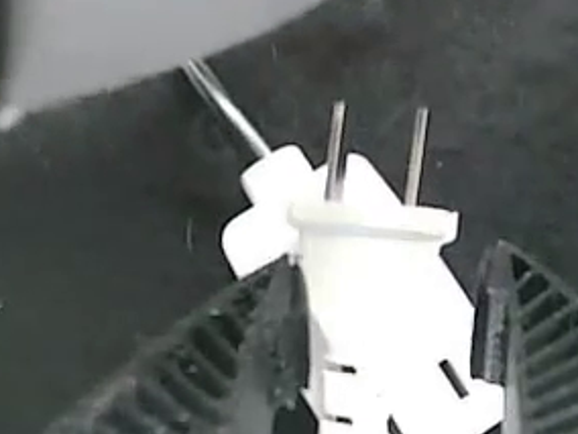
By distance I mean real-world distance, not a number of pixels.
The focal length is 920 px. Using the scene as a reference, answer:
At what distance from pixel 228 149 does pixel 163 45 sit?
0.099m

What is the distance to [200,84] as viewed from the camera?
17.3 centimetres

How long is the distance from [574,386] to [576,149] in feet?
0.260

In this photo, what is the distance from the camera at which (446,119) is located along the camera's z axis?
0.561ft

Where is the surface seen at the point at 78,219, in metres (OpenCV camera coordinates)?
(-0.037, 0.000, 0.171)

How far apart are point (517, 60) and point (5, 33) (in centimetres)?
12.8

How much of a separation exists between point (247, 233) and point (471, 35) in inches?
2.29

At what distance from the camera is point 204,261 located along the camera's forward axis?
169 mm

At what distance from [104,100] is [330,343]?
6.9 centimetres

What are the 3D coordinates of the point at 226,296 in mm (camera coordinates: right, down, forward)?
(-8, 10, 119)

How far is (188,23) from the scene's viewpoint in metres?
0.071

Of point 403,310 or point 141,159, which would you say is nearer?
point 403,310

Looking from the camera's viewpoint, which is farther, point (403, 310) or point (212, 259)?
point (212, 259)

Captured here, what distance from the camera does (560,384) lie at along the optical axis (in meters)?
0.100

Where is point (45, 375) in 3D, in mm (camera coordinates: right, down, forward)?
(-42, 27, 167)

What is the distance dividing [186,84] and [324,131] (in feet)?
0.090

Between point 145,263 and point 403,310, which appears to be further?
point 145,263

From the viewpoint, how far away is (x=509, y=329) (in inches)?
4.31

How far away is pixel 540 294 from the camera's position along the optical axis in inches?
4.54

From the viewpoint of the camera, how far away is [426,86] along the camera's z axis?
172 millimetres

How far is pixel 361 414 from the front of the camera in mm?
137
